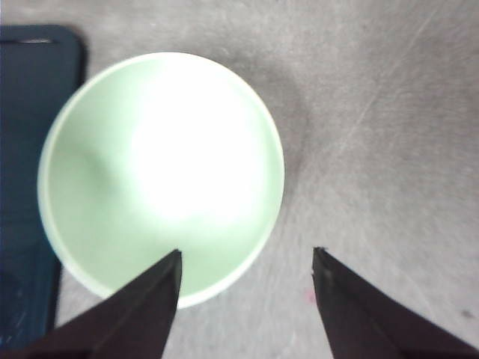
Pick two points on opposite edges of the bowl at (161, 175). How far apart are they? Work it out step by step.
True span ≈ 14.4 cm
Opposite edges: (40, 162), (282, 194)
Span in pixels = √((282 − 40)² + (194 − 162)²) = 244 px
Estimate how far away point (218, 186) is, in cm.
23.4
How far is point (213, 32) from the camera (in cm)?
24.6
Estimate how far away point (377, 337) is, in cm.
7.5
